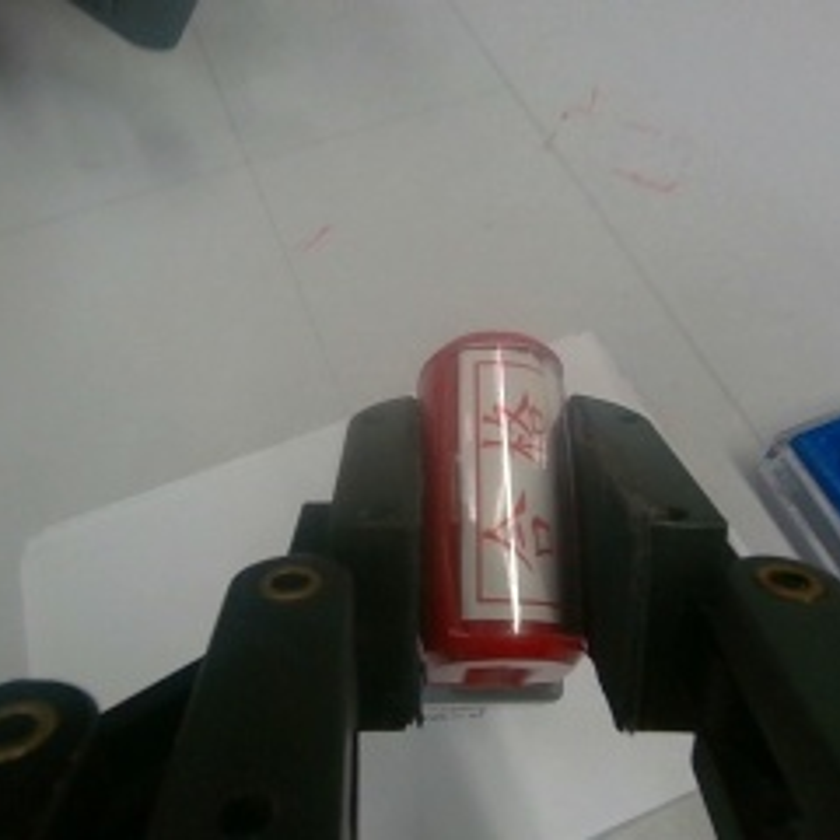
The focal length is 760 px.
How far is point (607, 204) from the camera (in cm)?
22.9
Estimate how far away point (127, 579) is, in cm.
17.4
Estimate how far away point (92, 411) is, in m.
0.198
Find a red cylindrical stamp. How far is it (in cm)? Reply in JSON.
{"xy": [502, 642], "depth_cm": 8.4}
